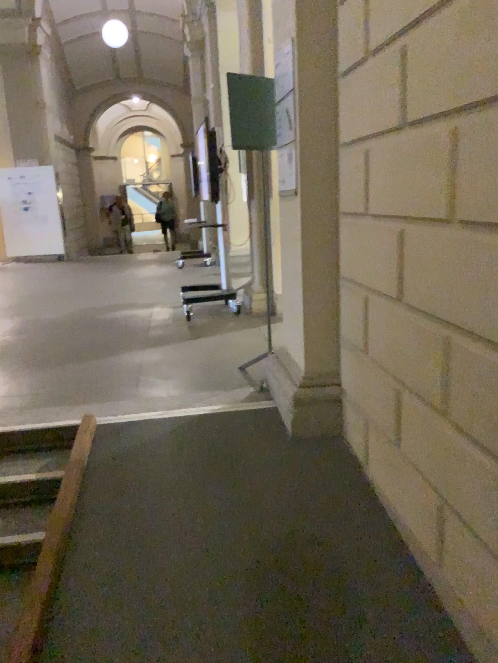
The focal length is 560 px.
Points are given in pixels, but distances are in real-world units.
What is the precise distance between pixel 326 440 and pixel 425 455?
982mm

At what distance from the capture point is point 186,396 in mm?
3344

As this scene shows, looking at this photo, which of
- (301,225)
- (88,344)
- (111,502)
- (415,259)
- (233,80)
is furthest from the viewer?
(88,344)

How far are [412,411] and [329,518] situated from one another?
23.9 inches

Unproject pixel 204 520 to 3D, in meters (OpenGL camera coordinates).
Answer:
(-0.17, -0.77, -2.18)

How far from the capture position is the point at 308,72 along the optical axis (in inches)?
96.1

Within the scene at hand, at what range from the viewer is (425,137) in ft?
5.19

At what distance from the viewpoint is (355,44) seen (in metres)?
2.08

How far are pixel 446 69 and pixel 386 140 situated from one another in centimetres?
43

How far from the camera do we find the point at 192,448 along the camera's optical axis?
107 inches

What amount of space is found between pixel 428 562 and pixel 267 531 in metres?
0.59

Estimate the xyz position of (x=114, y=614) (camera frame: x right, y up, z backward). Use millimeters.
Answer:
(-424, -919, -1761)

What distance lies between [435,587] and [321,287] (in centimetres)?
134

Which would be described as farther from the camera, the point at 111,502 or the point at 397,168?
the point at 111,502

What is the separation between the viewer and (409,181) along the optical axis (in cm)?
171

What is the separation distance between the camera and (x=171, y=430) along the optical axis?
2.91 meters

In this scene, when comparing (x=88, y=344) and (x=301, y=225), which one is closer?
(x=301, y=225)

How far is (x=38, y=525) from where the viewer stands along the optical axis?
252 centimetres

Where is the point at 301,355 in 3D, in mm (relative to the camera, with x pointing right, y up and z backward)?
(262, -152, -2750)

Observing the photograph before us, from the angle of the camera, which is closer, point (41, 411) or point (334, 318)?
point (334, 318)

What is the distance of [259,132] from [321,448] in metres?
1.90

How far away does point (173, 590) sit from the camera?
6.05 feet

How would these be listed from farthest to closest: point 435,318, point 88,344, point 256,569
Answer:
point 88,344 → point 256,569 → point 435,318
